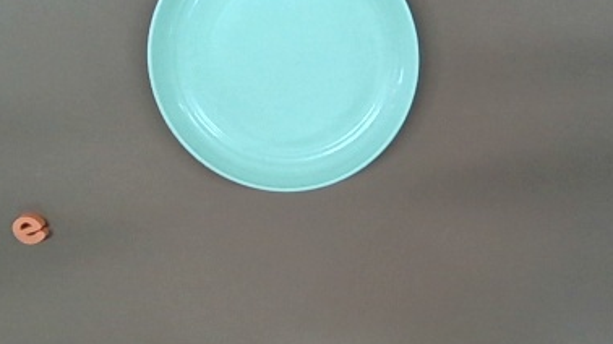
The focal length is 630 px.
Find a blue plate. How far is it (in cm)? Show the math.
Location: (281, 46)
Edge pixels: (148, 56), (417, 56)
Apparent span = 417 - 148 = 269 px
True span: about 19.7 cm
Distance = focal length * true span / apparent span = 630 * 19.7 / 269 = 46.1 cm
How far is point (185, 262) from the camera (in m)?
0.542
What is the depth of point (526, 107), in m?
0.499
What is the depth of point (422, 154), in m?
0.511
